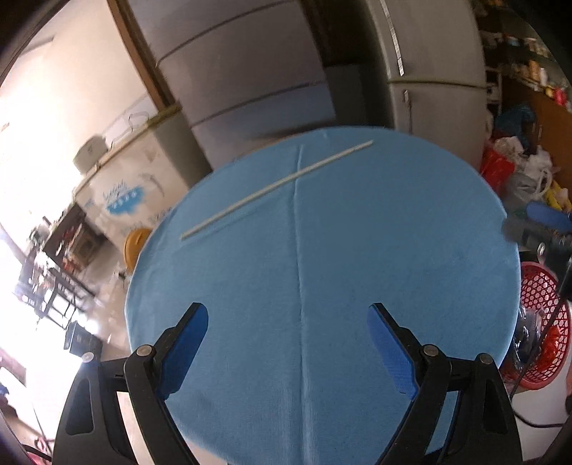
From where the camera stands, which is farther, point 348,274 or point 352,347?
point 348,274

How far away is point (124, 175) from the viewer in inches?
38.36

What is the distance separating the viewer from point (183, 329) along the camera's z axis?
8.4 centimetres

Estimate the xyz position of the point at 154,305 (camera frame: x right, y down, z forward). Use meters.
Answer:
(-0.273, 0.127, 0.384)

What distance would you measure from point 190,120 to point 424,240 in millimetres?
900

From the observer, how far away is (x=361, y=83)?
3.493ft

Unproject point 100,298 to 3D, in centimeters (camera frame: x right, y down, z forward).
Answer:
(-180.0, 52.5, 152.4)

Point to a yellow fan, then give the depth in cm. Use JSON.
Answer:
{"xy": [136, 243], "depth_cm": 101.2}

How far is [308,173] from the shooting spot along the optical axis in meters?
0.509

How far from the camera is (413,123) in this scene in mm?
674

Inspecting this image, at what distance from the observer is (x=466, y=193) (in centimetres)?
31.5

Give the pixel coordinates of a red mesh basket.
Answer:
[543,322]

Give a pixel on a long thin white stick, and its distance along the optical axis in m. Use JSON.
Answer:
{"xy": [275, 184], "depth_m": 0.515}

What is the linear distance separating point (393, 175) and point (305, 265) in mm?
280

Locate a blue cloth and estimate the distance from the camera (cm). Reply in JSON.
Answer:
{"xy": [357, 250], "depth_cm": 32.5}

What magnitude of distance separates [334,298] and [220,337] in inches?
6.92

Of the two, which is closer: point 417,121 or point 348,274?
point 348,274

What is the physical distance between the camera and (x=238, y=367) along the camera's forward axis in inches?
10.21

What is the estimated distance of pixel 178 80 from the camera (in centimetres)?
59.5

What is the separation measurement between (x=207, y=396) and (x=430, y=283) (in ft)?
1.131

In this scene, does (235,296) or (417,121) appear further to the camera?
(417,121)
